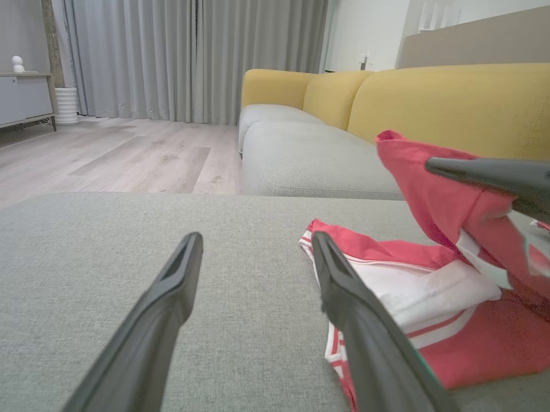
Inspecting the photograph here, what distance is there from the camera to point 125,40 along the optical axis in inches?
124.28

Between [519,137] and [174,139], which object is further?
[174,139]

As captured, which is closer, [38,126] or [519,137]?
[519,137]

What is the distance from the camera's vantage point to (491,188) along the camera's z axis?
0.599ft

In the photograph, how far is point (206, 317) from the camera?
0.724 ft

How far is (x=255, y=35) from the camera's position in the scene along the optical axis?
3.30m

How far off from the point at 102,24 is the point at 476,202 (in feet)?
13.51

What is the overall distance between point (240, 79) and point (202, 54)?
530 mm

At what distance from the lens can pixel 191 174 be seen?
1695 millimetres

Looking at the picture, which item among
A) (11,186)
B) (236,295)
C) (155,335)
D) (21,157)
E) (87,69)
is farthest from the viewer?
(87,69)

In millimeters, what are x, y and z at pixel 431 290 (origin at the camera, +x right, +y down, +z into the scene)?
(124, 67, 225)

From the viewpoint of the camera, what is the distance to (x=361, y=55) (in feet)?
7.54

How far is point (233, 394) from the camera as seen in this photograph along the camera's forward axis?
0.564 feet

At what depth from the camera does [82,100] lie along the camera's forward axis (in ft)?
10.88

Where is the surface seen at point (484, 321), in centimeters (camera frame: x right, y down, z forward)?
(17.3, 9.6, 23.2)

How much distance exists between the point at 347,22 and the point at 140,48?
2.32 meters

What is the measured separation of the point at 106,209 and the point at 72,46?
3927 millimetres

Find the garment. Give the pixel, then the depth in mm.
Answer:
(507,338), 222 mm
